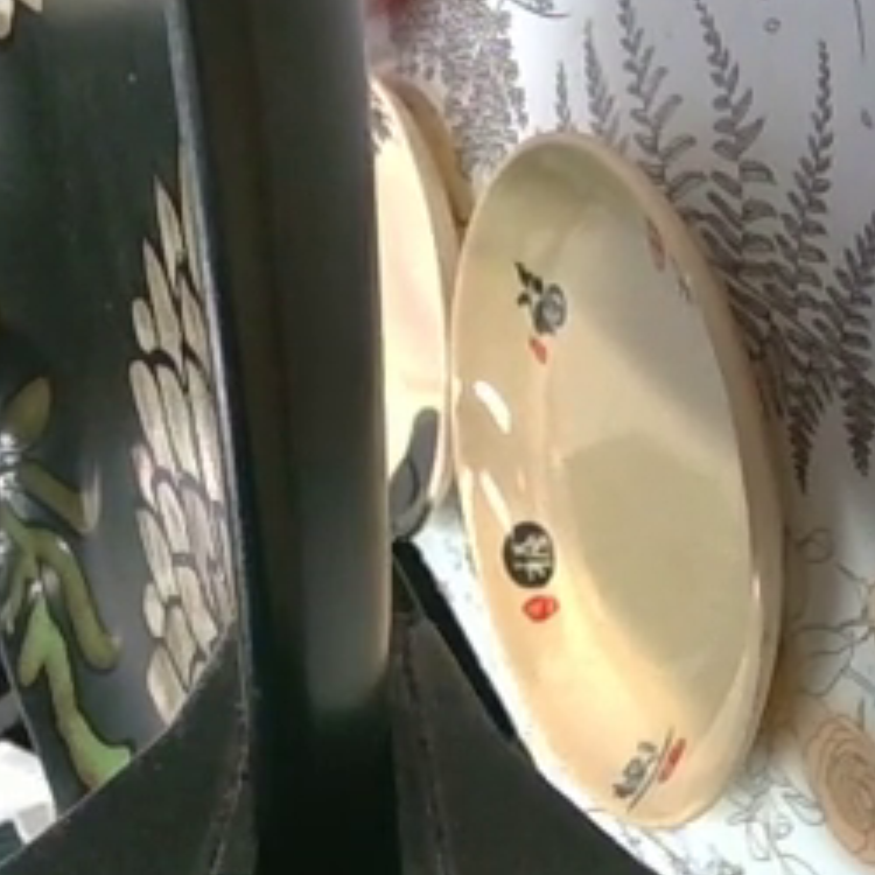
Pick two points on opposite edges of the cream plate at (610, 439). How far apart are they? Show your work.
Physical span ≈ 14.4 cm
Edges: (556, 139), (680, 820)
Span in the image = √((680 - 556)² + (820 - 139)²) = 692 px
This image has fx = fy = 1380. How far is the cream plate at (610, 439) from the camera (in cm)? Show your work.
Depth = focal length · physical span / span in the image = 1380 · 14.4 / 692 = 28.7 cm
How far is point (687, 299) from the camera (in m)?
0.271
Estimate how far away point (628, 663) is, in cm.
32.2
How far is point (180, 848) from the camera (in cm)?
8.5
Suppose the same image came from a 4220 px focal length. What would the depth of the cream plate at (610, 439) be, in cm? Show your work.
Depth = focal length · physical span / span in the image = 4220 · 14.4 / 692 = 87.8 cm
